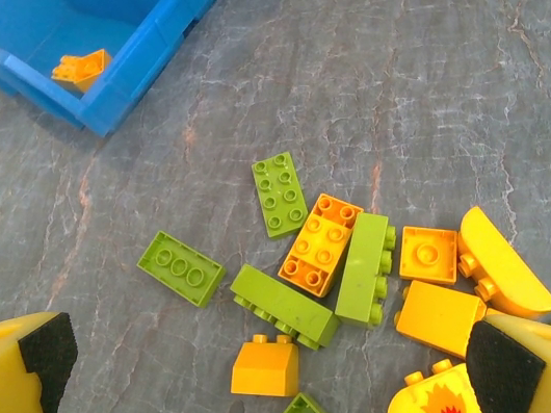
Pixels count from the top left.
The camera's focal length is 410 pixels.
If the green brick at (171, 261) tows the small orange lego at (429, 249) behind it, which way is the pair heading in the image, left or right?
Left
If this image were shown on a transparent display and viewed from its back, is the small orange lego at (429, 249) to the left or right of the green brick at (171, 261)?
Left
